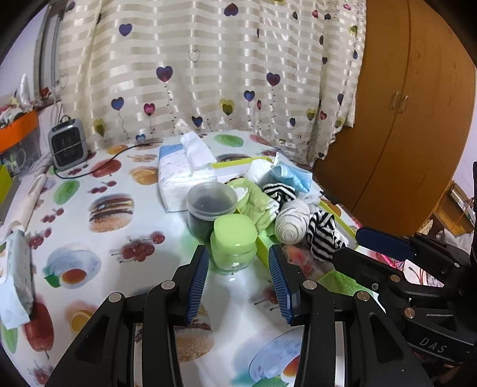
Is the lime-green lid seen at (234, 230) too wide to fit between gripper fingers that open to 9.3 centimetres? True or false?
False.
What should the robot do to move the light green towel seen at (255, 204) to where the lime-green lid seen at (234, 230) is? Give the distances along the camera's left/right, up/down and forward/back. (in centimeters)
2.9 centimetres to the left, 2.8 centimetres down, 5.5 centimetres back.
